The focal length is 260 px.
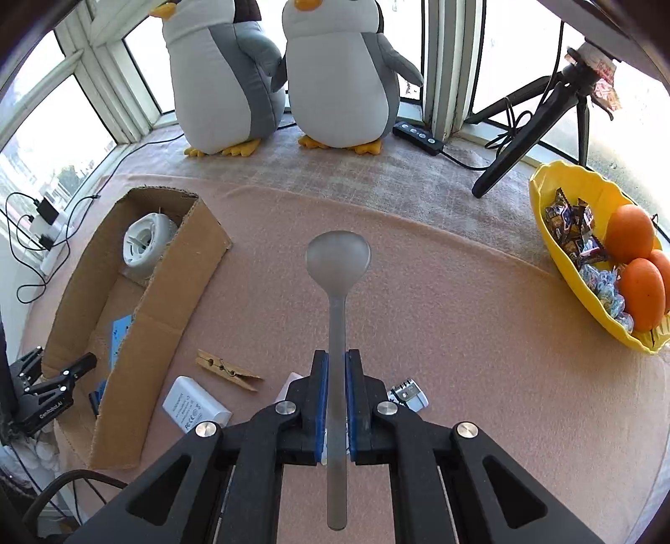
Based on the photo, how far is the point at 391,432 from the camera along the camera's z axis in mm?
70

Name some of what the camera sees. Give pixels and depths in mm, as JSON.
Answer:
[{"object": "spoon", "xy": [337, 301], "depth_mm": 134}]

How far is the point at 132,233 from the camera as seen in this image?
0.185 m

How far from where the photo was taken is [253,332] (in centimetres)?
19.4

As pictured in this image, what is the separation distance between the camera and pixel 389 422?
72 millimetres

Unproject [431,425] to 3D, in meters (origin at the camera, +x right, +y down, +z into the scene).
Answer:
(0.031, 0.043, 0.071)

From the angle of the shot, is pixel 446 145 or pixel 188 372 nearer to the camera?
pixel 188 372

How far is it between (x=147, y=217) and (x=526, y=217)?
1.240ft

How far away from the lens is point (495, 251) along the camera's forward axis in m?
0.196

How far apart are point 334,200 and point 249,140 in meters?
0.183

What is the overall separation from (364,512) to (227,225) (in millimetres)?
282

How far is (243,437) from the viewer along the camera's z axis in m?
0.067

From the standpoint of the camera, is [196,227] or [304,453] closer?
[304,453]

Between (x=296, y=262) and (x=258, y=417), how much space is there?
157mm

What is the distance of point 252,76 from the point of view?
223 mm

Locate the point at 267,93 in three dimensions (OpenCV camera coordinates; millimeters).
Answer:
(-87, -250, 248)

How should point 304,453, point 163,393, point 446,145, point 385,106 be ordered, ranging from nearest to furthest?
point 304,453 → point 163,393 → point 385,106 → point 446,145

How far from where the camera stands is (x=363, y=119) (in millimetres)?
230
